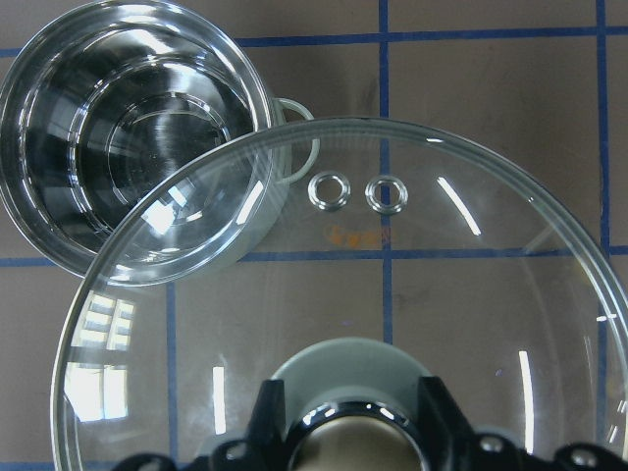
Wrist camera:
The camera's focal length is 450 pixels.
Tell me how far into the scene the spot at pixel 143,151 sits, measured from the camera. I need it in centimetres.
Its depth is about 47.1 cm.
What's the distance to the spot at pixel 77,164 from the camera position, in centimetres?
About 44.2 cm.
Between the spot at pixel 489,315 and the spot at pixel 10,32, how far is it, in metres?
~0.617 m
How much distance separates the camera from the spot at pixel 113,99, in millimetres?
455 mm from the camera.
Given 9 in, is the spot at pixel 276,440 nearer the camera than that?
Yep.
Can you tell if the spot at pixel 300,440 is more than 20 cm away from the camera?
Nope.
